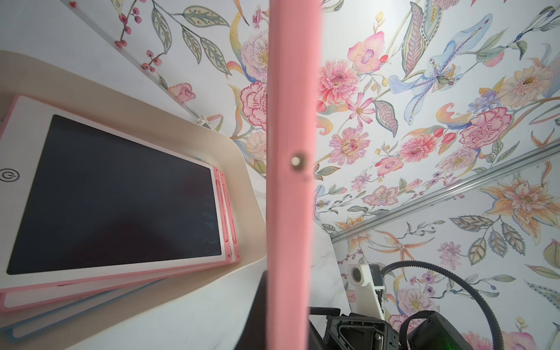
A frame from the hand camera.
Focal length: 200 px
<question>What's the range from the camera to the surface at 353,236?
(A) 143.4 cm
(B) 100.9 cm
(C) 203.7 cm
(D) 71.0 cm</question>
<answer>(B) 100.9 cm</answer>
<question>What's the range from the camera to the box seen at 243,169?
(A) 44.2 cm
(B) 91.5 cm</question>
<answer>(A) 44.2 cm</answer>
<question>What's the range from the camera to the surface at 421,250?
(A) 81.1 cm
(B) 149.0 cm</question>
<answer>(A) 81.1 cm</answer>
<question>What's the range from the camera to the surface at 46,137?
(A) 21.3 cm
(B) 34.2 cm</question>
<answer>(A) 21.3 cm</answer>
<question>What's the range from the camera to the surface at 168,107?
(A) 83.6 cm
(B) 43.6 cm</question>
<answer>(B) 43.6 cm</answer>
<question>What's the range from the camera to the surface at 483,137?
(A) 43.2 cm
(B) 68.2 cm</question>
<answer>(B) 68.2 cm</answer>
